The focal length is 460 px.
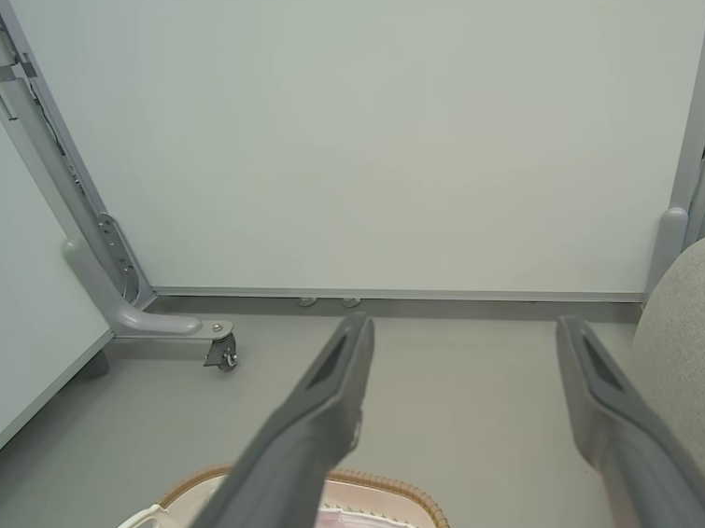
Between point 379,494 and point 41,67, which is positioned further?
point 41,67

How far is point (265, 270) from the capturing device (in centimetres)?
89.1

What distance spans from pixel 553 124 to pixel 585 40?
0.110 meters

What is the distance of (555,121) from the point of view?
0.607 m

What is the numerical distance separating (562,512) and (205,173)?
2.399 feet

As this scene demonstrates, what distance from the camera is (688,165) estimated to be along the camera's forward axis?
0.576m

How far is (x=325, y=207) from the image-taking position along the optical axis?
2.571ft

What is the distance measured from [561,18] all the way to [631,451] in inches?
24.74

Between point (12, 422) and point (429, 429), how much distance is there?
58.4cm

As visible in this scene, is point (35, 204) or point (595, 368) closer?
point (595, 368)

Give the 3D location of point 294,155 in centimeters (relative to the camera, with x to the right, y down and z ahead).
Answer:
(-8.6, -16.8, 75.2)

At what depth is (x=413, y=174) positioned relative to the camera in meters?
0.709

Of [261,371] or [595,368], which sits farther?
[261,371]

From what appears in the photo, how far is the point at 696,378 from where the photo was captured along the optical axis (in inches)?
12.07

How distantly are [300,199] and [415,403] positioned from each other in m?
0.381

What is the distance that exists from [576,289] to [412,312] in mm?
315

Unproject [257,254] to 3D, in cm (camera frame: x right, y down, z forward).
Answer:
(-16.6, -1.6, 87.4)

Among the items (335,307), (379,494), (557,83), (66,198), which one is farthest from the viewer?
(335,307)

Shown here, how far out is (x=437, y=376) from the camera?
28.67 inches

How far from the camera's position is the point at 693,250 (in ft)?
1.281

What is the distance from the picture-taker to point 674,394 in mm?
332

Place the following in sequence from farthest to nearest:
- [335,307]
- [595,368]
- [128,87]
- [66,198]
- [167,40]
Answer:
[335,307] → [66,198] → [128,87] → [167,40] → [595,368]

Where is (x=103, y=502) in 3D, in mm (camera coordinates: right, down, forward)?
(-334, 324, 667)
